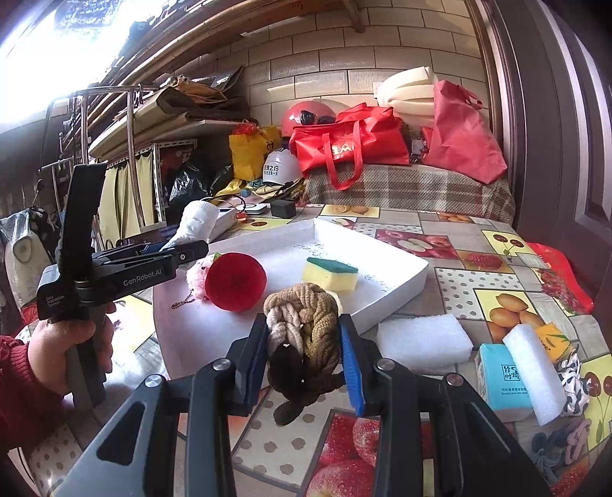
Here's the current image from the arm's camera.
The surface at (x=382, y=91) sits deeper in the scene than the surface at (x=474, y=176), by 12.9 cm.
Of the two, the surface at (x=187, y=82) and the surface at (x=458, y=200), the farther is the surface at (x=187, y=82).
Given the surface at (x=251, y=304) and the surface at (x=382, y=284), the farther one from the lens is the surface at (x=382, y=284).
By my estimate, the surface at (x=466, y=279) is 29.7 cm from the camera.
As the crow flies, the surface at (x=251, y=304) to the surface at (x=382, y=91) is 85.5 cm.
Going straight from the surface at (x=474, y=176) to the surface at (x=466, y=279) covers 45.5 cm.
